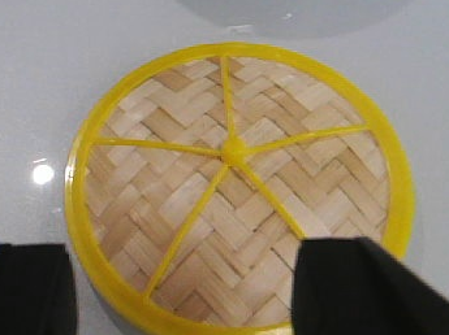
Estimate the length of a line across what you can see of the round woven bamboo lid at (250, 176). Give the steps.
True span ~ 21.9 cm
Endpoints: (109, 303), (353, 85)
Span in pixels = sqrt((353 - 109)**2 + (303 - 85)**2) = 327 px
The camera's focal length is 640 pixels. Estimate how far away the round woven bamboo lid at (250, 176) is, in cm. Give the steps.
Depth = focal length * true span / span in pixels = 640 * 21.9 / 327 = 42.9 cm
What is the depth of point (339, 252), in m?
0.101
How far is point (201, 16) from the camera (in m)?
0.516
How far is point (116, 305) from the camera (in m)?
0.372
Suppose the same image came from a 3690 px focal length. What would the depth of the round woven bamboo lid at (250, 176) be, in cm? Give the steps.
Depth = focal length * true span / span in pixels = 3690 * 21.9 / 327 = 247.1 cm
